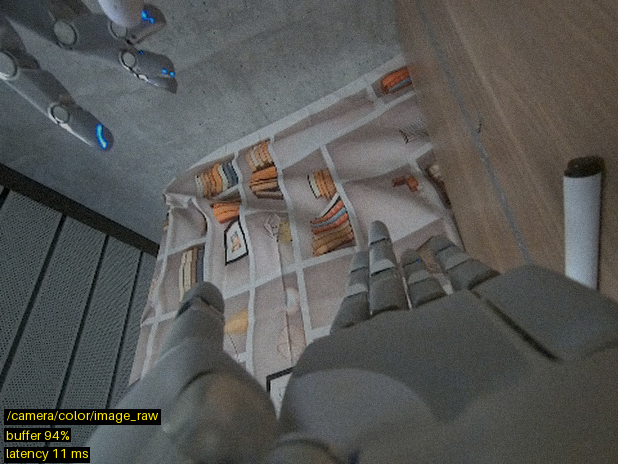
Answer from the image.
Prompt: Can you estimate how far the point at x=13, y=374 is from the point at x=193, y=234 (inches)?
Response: 32.7 inches.

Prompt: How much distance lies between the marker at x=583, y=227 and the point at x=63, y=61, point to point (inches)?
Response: 48.9 inches.

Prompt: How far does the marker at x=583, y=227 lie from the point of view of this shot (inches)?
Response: 6.2 inches.

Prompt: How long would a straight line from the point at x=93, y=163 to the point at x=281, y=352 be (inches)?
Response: 44.6 inches.

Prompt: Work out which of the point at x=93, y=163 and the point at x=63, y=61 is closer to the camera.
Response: The point at x=63, y=61.

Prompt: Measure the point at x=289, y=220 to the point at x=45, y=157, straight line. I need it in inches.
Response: 42.8 inches.

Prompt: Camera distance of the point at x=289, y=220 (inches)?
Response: 30.2 inches.

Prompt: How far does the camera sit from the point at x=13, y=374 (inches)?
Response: 43.9 inches.

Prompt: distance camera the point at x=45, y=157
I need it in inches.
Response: 48.4 inches.

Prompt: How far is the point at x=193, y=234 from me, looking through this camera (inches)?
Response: 36.9 inches.

